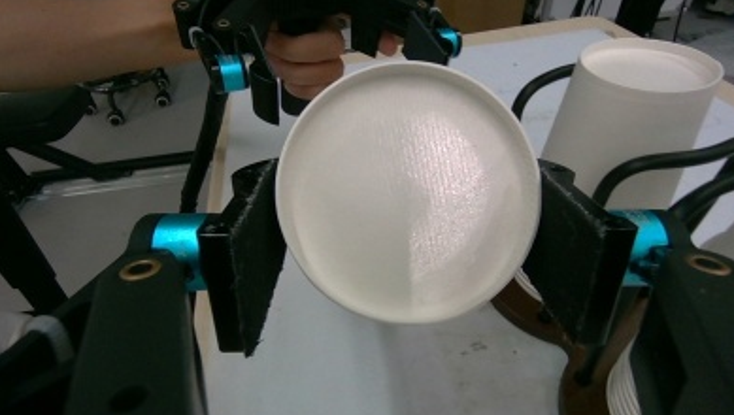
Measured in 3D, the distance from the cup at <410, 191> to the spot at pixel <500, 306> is 187 mm.
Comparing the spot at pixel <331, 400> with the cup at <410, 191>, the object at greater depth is the spot at pixel <331, 400>.
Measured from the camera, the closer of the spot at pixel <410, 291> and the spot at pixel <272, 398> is the spot at pixel <410, 291>.
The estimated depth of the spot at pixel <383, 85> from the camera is 96 mm.
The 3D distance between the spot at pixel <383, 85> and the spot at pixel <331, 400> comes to 189 mm.
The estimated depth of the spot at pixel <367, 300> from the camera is 91 mm.
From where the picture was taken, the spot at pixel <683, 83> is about 161 mm away.
